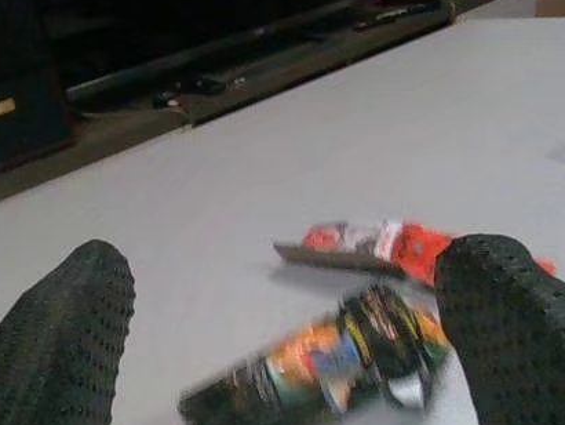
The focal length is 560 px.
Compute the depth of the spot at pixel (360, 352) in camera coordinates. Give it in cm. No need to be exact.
23 centimeters
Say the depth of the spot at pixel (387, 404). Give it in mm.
251 millimeters
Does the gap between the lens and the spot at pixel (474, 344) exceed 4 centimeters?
yes
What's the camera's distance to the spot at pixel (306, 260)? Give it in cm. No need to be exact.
35 centimeters
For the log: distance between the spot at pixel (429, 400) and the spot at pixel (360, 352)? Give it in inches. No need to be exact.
2 inches
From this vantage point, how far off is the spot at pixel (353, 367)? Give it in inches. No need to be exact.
9 inches
